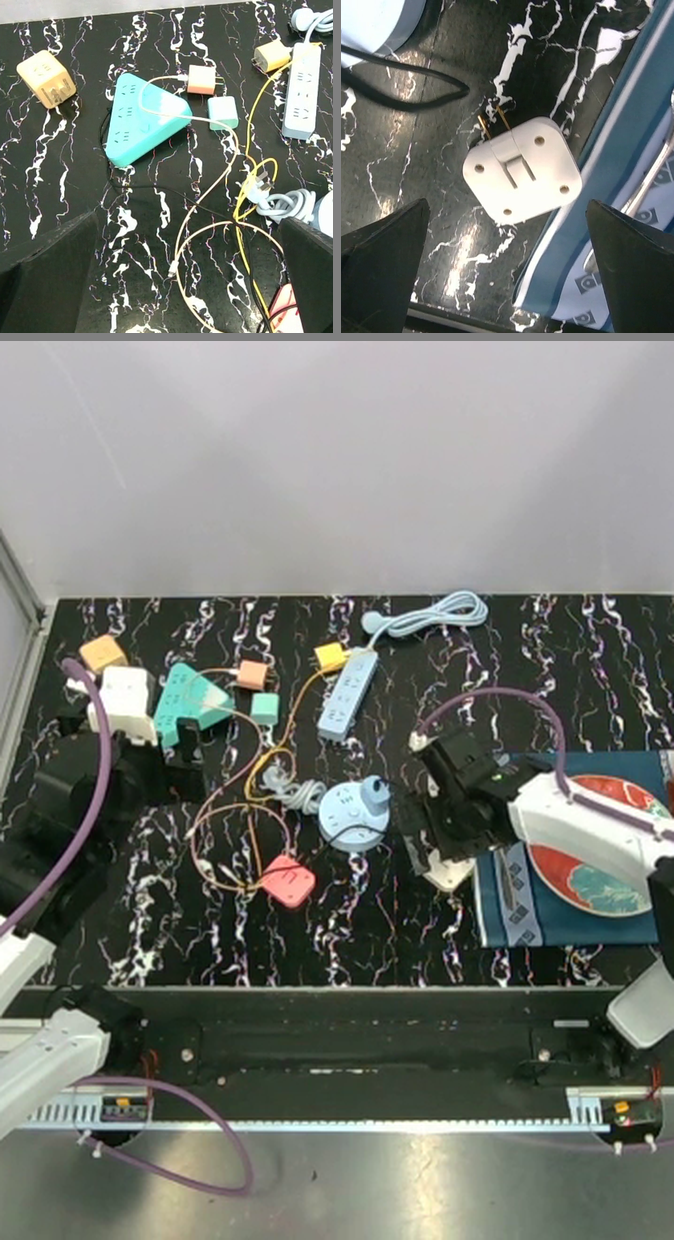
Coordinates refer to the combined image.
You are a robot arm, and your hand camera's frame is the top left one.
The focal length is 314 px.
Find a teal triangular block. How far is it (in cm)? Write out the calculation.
Position in the image: (141, 122)
Endpoints: (121, 168), (160, 87)
Apparent size = √((160 − 121)² + (168 − 87)²) = 90 px
True size ≈ 13.0 cm
Distance from the camera = focal length × true size ÷ apparent size = 314 × 13.0 ÷ 90 = 45.4 cm
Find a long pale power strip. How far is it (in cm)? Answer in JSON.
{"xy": [301, 90], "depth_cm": 47.8}
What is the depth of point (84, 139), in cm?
47.9
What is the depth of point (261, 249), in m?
0.409
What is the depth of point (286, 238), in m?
0.142
